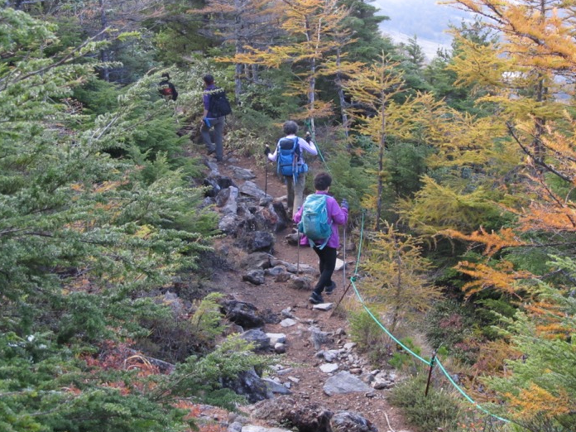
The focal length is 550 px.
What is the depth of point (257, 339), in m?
7.08
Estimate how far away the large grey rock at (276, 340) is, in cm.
751.6
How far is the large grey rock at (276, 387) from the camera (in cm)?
628.5
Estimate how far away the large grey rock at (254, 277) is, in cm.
940.6
